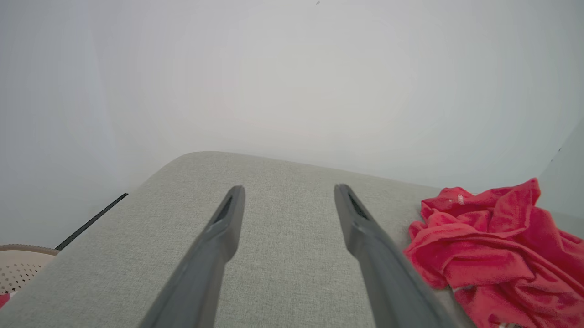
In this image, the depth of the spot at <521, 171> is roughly 64.5 centimeters.
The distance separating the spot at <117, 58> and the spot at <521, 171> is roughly 120.6 centimeters.
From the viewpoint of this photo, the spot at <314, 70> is 53.9 centimeters away.
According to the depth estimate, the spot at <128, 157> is 73.0 centimeters from the camera.
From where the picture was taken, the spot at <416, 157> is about 63.3 centimeters away.
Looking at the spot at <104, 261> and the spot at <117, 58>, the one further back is the spot at <117, 58>.
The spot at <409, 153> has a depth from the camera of 62.8 centimeters.
